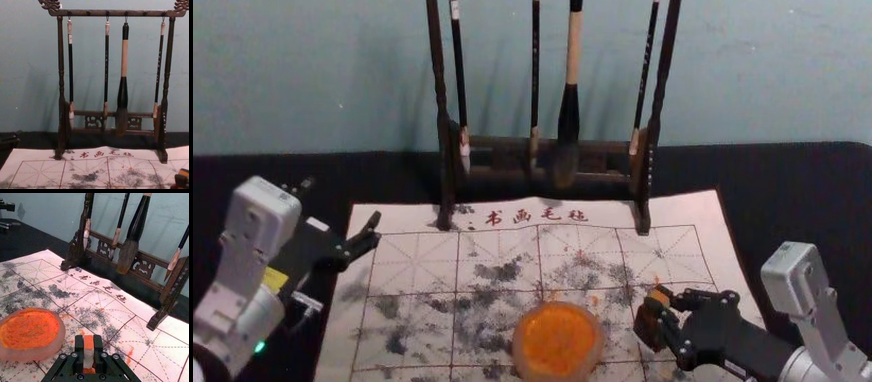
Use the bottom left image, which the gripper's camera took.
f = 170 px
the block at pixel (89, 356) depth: 146 mm.
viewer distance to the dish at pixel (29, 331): 236 mm.
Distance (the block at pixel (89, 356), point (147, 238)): 374 mm.
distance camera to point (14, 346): 213 mm.
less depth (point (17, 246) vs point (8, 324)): Point (8, 324).
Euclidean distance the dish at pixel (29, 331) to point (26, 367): 49 mm.
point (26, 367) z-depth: 207 mm.
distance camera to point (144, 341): 273 mm.
